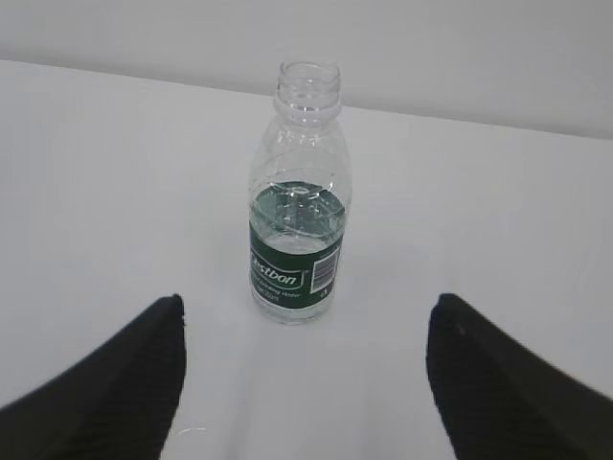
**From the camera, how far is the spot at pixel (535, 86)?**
504 millimetres

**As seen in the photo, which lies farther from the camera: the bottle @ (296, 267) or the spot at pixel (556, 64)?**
the spot at pixel (556, 64)

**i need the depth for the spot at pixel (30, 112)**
474 millimetres

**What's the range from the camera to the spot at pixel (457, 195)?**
429 millimetres

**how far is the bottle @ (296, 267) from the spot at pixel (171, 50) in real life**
367 millimetres

